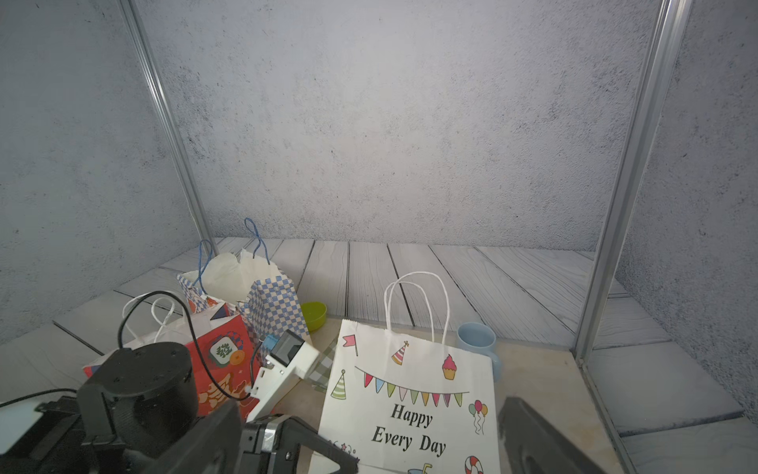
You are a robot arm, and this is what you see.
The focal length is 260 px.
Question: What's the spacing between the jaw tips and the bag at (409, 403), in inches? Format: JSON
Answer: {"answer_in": 8.1}

